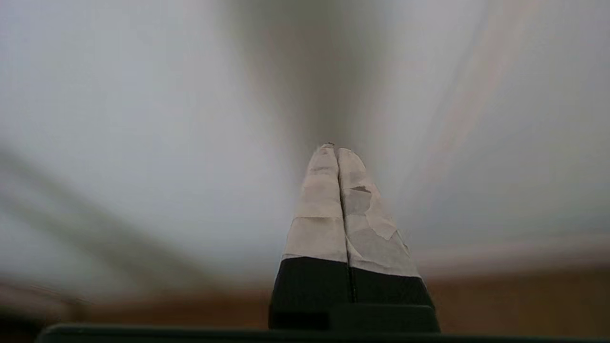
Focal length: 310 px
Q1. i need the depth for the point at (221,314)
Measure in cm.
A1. 92.0 centimetres

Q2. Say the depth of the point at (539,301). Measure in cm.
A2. 88.7 centimetres

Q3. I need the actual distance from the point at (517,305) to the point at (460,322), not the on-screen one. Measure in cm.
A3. 18.0 centimetres

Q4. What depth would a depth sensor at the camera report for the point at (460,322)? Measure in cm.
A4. 86.7 centimetres

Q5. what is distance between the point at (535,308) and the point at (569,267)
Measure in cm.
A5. 16.3 centimetres

